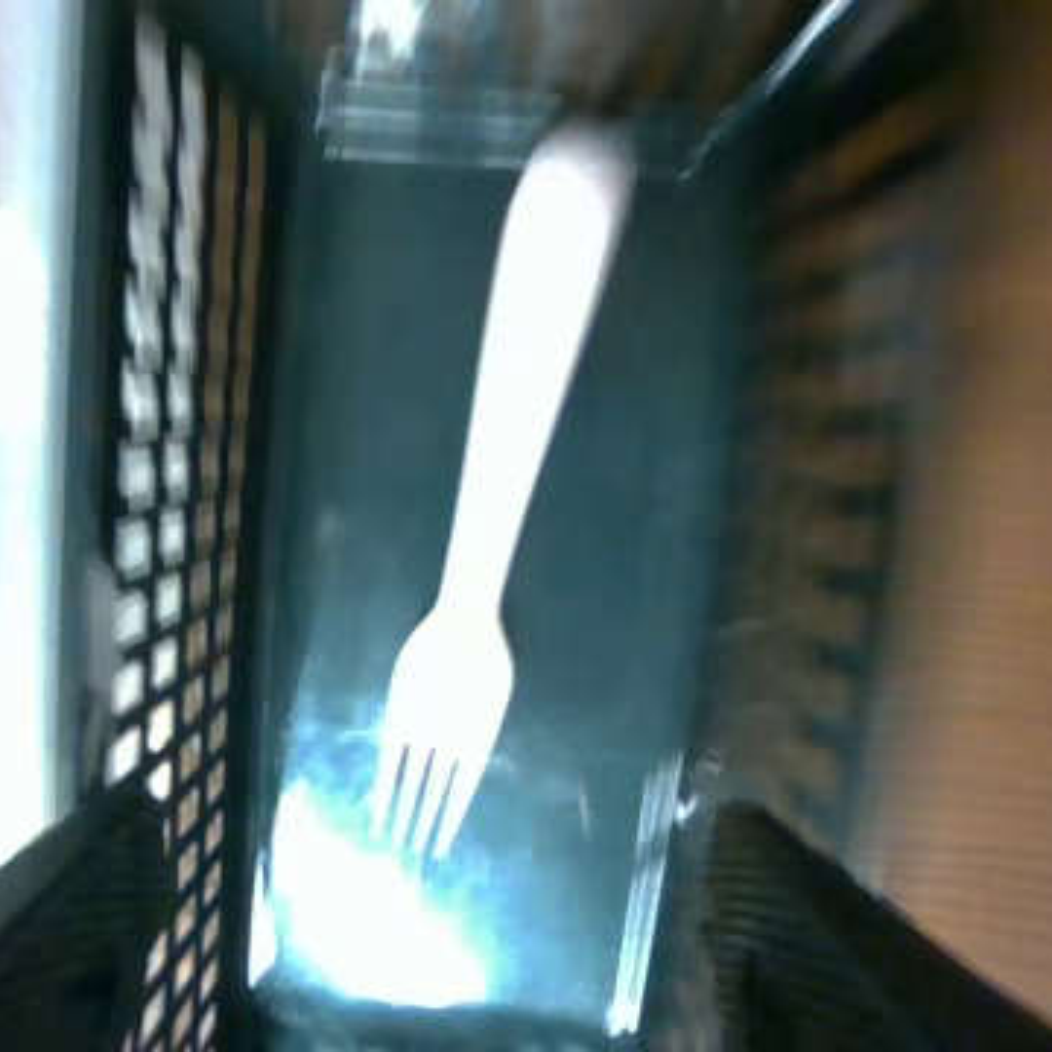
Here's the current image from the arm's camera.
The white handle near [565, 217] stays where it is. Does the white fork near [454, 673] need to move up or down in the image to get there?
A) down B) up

B) up

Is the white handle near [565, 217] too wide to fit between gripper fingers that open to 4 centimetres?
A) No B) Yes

A) No

